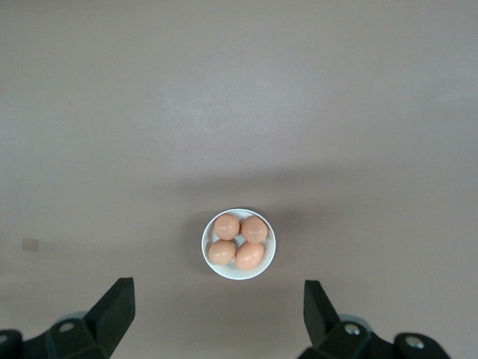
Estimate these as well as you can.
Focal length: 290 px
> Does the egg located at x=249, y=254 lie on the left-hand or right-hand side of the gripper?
right
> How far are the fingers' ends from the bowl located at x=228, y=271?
33.3 centimetres
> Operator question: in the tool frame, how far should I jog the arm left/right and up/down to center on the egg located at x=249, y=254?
2.8 centimetres right; 9.4 centimetres down
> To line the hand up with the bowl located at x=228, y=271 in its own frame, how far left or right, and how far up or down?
0.8 centimetres left; 12.8 centimetres down
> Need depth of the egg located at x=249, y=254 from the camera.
46.7 centimetres
